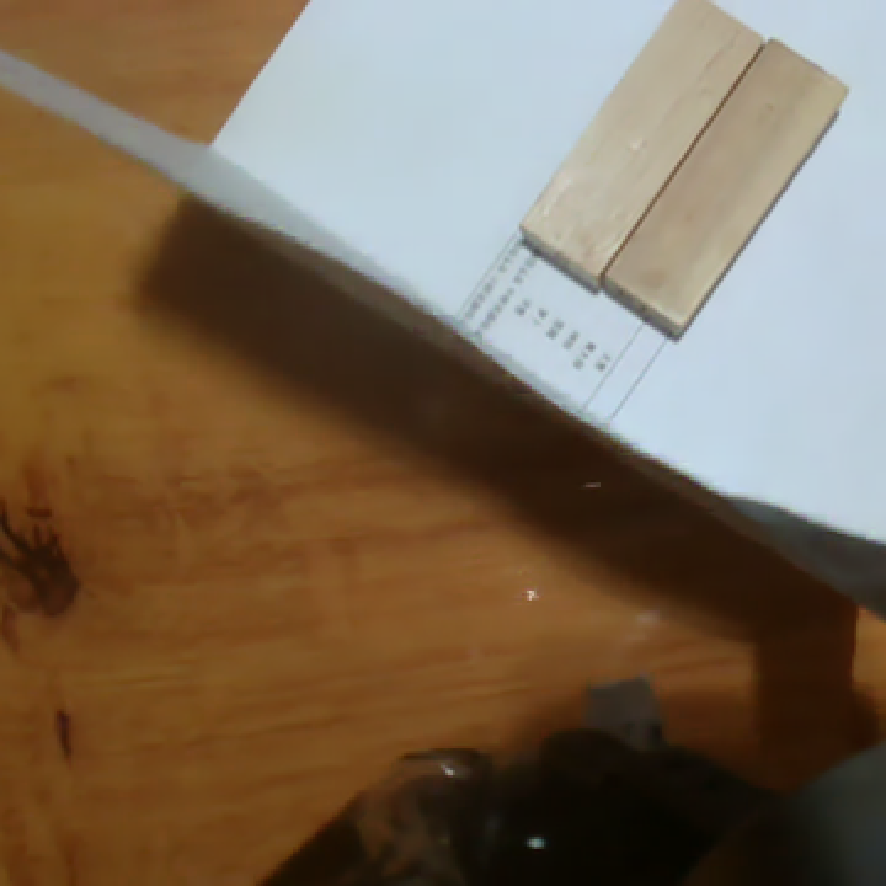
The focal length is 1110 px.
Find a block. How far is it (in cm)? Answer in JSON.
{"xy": [682, 75], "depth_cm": 28.4}
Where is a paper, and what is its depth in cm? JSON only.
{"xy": [820, 397], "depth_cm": 29.3}
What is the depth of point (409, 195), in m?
0.297
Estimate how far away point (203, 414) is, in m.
0.296
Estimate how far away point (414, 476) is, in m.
0.294
